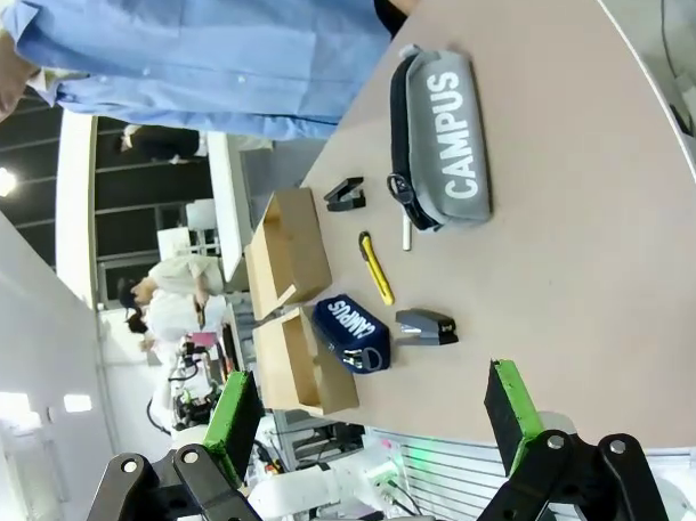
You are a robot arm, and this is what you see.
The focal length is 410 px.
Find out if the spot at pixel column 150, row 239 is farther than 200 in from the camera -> Yes
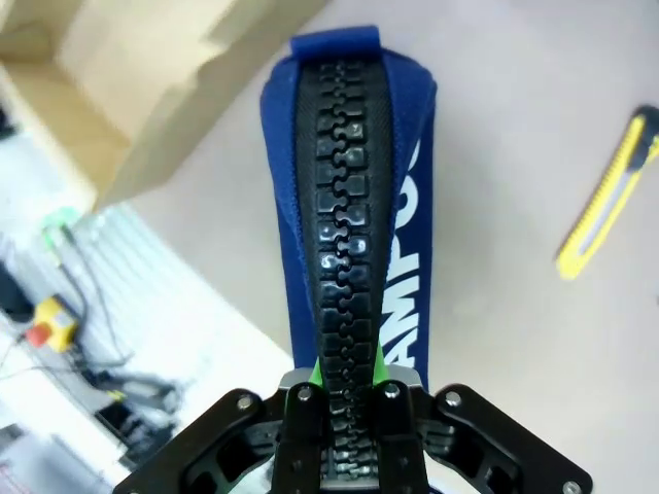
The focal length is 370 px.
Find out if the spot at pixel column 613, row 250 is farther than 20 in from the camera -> No
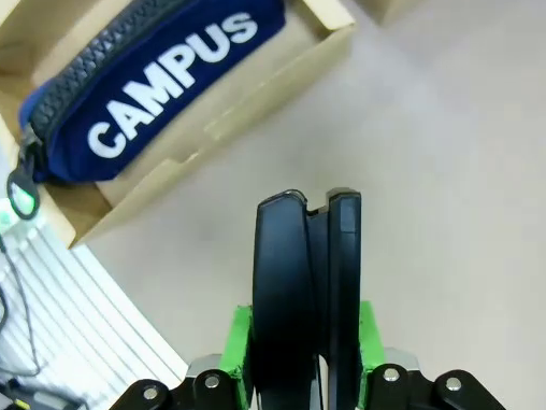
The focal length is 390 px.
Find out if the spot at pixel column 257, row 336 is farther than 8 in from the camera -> No
